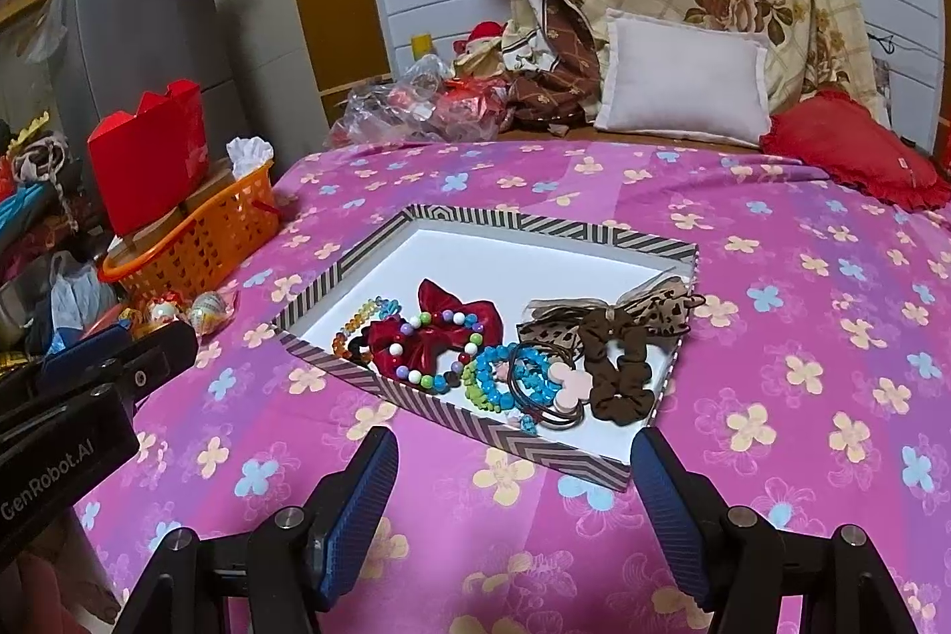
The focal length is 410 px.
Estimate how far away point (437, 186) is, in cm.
58.7
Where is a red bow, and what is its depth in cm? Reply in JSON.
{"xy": [439, 334], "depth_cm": 31.5}
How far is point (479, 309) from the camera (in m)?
0.33
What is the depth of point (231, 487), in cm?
25.0
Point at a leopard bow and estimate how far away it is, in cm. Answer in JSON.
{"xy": [662, 304], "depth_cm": 27.1}
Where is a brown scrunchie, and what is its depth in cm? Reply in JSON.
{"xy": [617, 398], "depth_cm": 25.4}
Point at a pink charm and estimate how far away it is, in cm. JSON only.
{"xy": [576, 383], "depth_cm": 27.2}
